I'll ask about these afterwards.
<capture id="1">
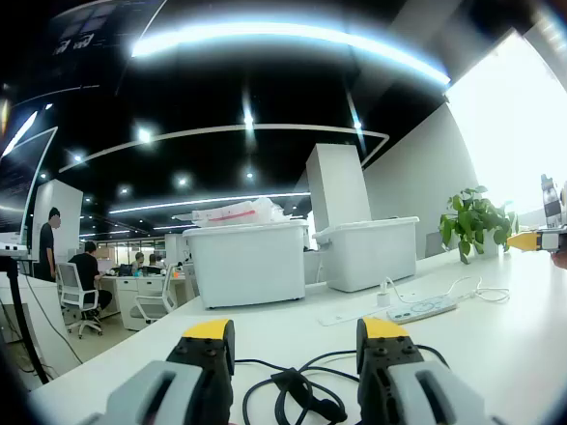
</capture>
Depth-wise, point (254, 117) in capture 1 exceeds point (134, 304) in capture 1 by 1.04 m.
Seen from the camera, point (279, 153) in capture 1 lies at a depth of 3.84 m.
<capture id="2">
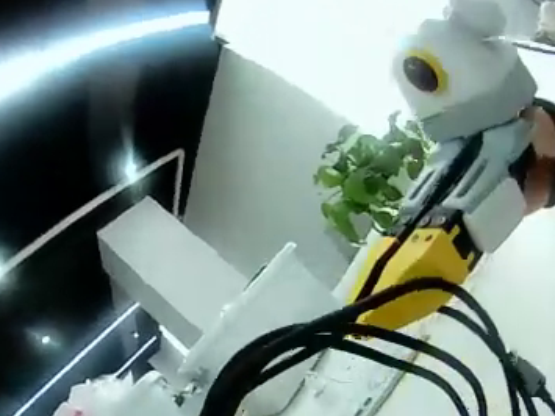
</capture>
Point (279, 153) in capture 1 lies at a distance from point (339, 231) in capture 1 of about 3.40 m.
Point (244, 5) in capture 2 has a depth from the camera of 2.51 m.
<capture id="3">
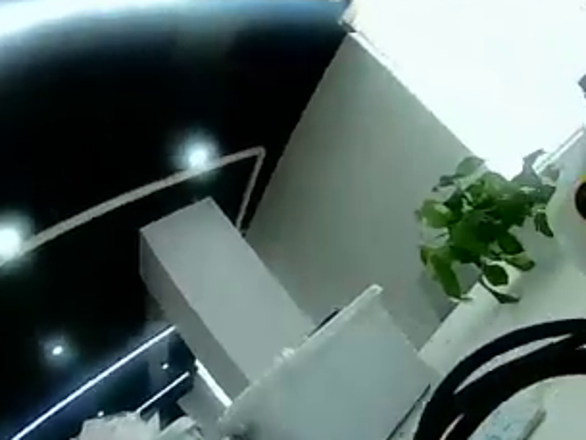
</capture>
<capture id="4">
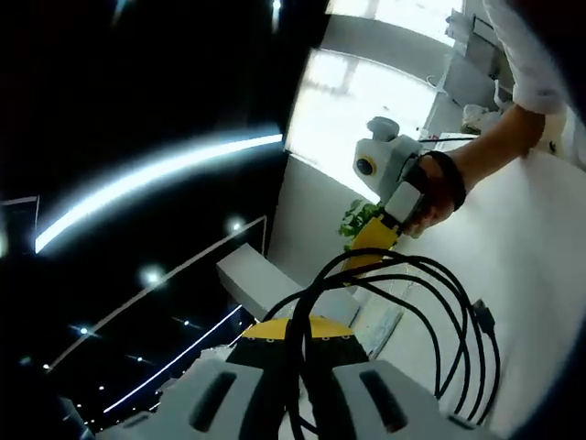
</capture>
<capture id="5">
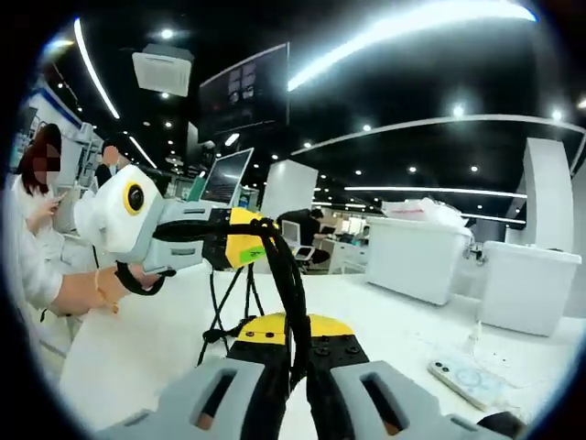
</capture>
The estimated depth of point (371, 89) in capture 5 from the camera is 2.20 m.
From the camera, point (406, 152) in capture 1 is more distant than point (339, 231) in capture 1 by 2.28 m.
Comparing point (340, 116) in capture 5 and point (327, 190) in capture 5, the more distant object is point (327, 190) in capture 5.
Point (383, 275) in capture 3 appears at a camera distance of 3.42 m.
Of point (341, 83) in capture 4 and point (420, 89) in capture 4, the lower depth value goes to point (420, 89) in capture 4.
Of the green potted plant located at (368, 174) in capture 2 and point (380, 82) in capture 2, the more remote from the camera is point (380, 82) in capture 2.
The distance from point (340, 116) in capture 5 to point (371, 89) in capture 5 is 0.95 m.
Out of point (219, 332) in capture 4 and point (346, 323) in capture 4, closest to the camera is point (346, 323) in capture 4.
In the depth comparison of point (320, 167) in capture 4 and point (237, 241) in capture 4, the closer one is point (320, 167) in capture 4.
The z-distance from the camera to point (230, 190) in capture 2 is 3.88 m.
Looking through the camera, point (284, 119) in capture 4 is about 2.73 m away.
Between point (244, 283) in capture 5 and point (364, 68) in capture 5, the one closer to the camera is point (244, 283) in capture 5.
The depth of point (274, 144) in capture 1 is 3.55 m.
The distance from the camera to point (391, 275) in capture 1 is 0.68 m.
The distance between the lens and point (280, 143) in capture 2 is 3.12 m.
